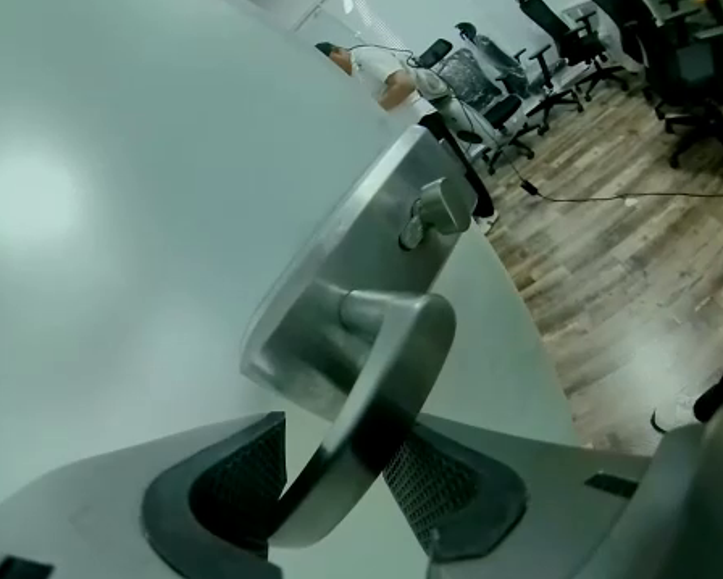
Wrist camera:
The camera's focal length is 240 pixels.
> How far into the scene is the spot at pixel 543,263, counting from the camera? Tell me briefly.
The estimated depth of the spot at pixel 543,263 from the camera is 4.1 ft.
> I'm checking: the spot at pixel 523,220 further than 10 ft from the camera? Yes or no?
No.
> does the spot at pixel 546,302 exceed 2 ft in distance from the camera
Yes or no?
Yes.
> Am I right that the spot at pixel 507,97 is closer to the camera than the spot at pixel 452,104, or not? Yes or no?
No.
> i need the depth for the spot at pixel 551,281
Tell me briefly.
The spot at pixel 551,281 sits 3.8 ft from the camera.
